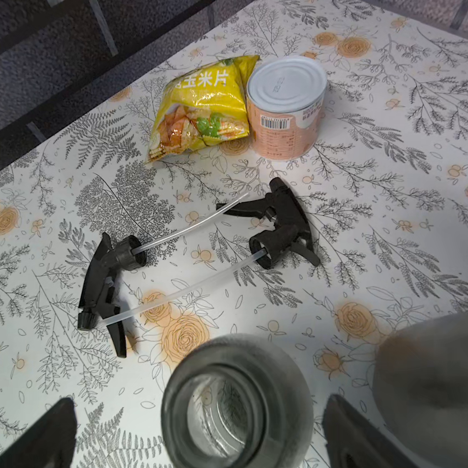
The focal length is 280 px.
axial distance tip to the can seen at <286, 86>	0.25 metres
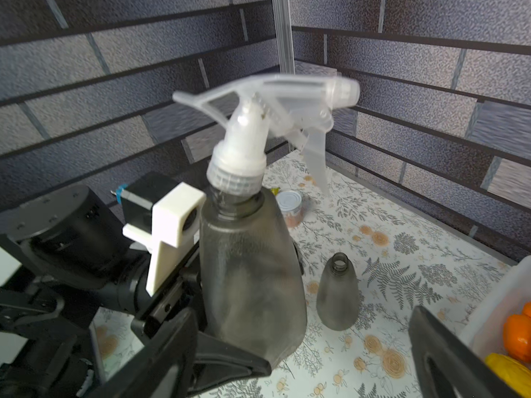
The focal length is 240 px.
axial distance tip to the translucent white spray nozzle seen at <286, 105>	0.07 metres
